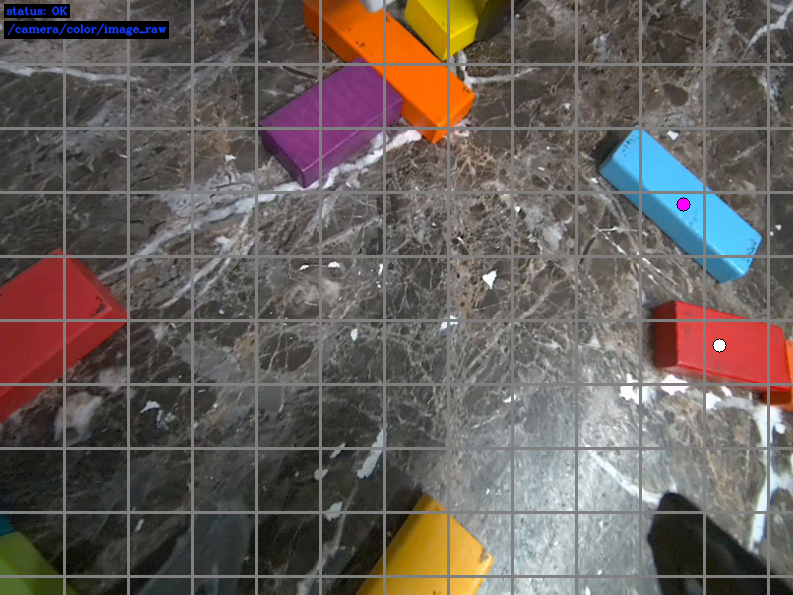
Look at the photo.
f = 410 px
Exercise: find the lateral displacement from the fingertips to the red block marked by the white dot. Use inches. Estimate: 5.1 inches right.
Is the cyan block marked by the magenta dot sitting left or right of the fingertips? Right, judging by the image.
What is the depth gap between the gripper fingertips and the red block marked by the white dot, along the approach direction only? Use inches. Still 3.7 inches.
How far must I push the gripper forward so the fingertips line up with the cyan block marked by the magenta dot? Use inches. Close to 5.6 inches.
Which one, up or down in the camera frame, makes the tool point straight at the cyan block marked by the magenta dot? Move the hand up.
